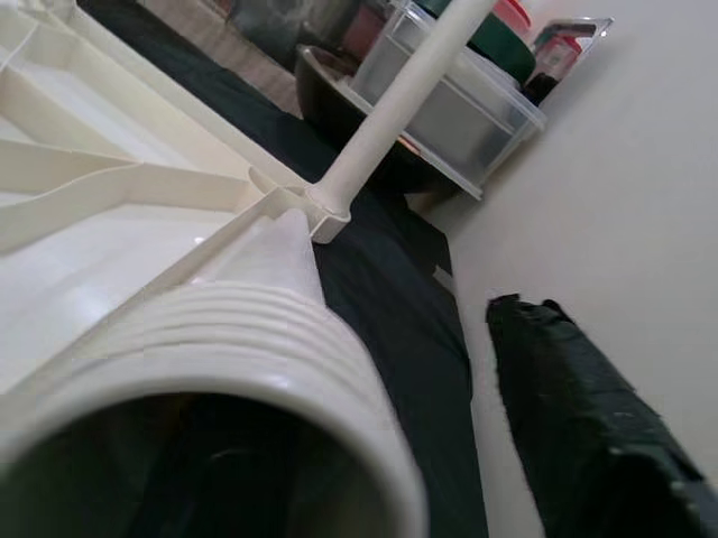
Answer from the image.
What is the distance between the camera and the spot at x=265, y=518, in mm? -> I'd estimate 43 millimeters.
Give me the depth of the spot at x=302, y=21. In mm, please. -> The spot at x=302, y=21 sits about 848 millimeters away.
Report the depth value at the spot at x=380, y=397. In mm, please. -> The camera is 86 millimeters from the spot at x=380, y=397.
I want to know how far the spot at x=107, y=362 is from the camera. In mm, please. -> Approximately 66 millimeters.
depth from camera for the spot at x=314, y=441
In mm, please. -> Somewhere near 73 millimeters.
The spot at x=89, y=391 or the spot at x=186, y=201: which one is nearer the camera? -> Looks like the spot at x=89, y=391.
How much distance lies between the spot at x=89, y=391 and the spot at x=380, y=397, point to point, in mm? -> ~48 millimeters
